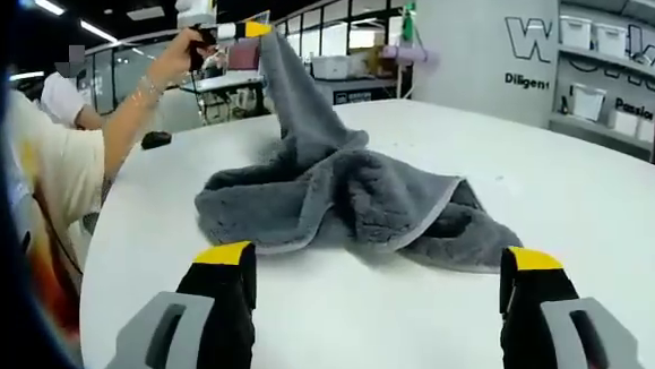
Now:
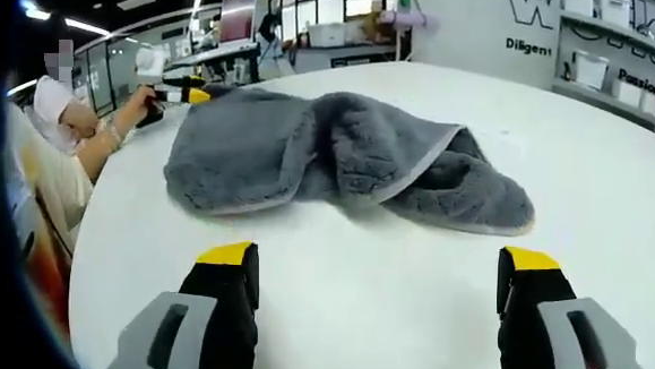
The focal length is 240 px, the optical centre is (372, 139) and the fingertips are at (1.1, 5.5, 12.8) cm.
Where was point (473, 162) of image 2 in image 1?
[473, 213]
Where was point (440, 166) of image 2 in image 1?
[446, 218]
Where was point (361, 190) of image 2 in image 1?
[380, 240]
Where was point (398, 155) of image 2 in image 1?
[411, 209]
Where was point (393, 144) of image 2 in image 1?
[405, 198]
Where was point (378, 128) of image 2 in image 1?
[392, 184]
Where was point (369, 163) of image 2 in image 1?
[387, 216]
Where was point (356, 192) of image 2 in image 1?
[375, 241]
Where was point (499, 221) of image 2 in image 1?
[495, 262]
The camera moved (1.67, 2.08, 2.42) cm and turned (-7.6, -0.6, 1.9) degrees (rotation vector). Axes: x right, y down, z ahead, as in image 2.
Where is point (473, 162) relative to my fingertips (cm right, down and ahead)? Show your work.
Same point in image 1: (473, 213)
Lens distortion: too large to triangulate
Depth ≈ 18.4 cm
Right of the camera ≈ 8.3 cm
Down from the camera ≈ 1.8 cm
From the fingertips = (right, down, depth) − fingertips = (8.3, 1.8, 18.4) − (1.1, 5.5, 12.8) = (7.2, -3.7, 5.6) cm
Is that point where the fingertips would close? no
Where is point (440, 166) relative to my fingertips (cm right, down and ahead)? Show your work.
Same point in image 1: (446, 218)
Lens distortion: too large to triangulate
Depth ≈ 19.3 cm
Right of the camera ≈ 5.7 cm
Down from the camera ≈ 2.2 cm
From the fingertips = (right, down, depth) − fingertips = (5.7, 2.2, 19.3) − (1.1, 5.5, 12.8) = (4.6, -3.3, 6.5) cm
Is that point where the fingertips would close? no
